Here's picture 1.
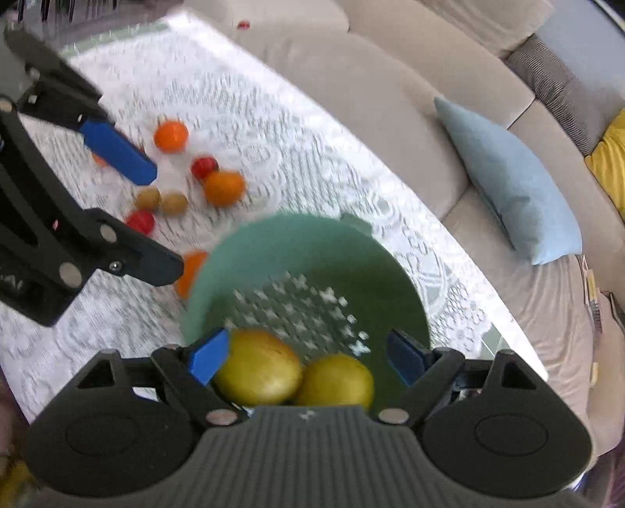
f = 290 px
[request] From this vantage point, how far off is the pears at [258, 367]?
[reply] 195 mm
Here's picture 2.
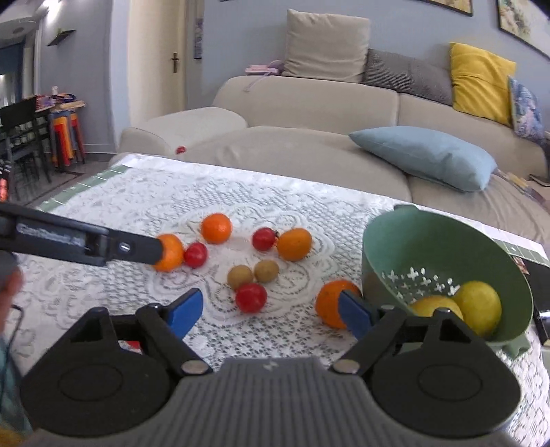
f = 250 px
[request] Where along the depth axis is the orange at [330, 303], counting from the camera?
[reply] 224 mm
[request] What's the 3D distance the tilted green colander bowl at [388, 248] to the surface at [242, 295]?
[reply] 174 mm
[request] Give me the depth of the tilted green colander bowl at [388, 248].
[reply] 279 mm
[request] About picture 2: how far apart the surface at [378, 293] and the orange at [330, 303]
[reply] 54 mm
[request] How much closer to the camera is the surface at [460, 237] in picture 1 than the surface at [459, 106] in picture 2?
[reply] 426 mm
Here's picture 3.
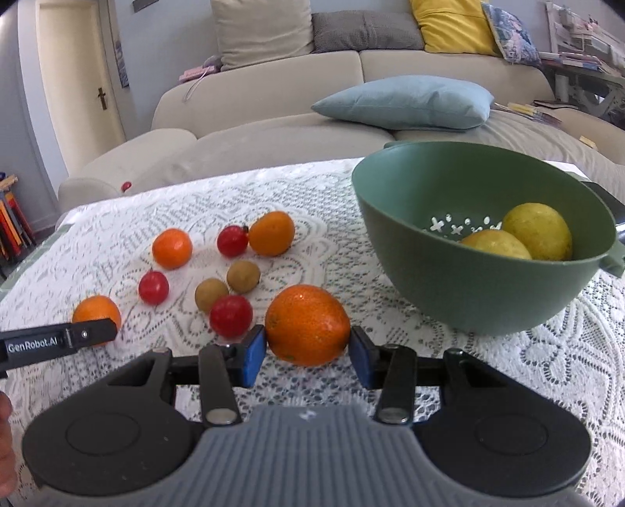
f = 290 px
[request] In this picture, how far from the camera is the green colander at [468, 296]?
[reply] 134 mm
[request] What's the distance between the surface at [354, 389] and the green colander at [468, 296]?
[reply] 82 mm
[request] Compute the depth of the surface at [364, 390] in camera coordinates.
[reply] 154 mm
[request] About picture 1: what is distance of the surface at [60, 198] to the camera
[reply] 63 mm
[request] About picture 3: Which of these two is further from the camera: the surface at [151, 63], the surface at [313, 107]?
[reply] the surface at [151, 63]
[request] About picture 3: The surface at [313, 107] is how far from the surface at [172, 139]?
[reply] 637 mm
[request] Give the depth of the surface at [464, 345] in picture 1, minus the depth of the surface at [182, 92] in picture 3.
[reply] -754 mm
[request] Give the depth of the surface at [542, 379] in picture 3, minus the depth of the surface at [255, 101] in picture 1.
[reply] -300 mm
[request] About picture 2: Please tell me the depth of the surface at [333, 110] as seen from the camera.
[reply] 1129 mm
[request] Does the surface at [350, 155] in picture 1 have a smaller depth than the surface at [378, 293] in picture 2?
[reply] no
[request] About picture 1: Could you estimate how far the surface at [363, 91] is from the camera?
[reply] 574 mm
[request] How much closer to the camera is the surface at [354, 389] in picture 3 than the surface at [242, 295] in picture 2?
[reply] 88 mm
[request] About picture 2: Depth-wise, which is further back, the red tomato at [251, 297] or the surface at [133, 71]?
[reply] the surface at [133, 71]
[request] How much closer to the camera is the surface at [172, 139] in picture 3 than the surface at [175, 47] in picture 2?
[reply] 1284 mm
